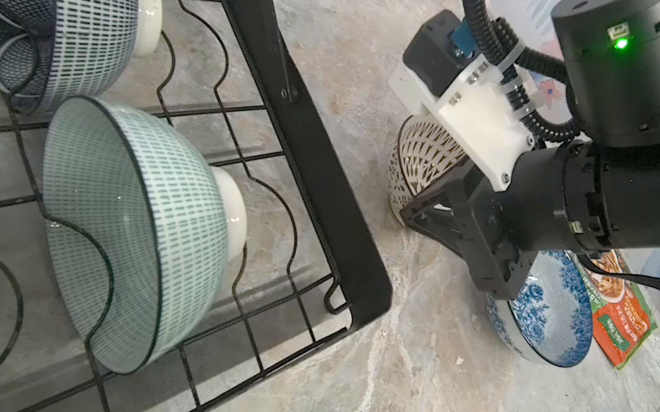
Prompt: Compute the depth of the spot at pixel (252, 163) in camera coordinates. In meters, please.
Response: Depth: 0.341 m.

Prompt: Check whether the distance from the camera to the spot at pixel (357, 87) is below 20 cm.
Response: no

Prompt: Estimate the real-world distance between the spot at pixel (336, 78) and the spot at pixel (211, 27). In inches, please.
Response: Looks like 4.6 in.

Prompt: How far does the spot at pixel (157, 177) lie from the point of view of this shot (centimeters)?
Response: 18.2 cm from the camera.

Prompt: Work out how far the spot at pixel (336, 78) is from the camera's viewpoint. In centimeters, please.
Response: Around 41.8 cm.

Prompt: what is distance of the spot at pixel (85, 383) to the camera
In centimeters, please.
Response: Estimated at 23.3 cm.

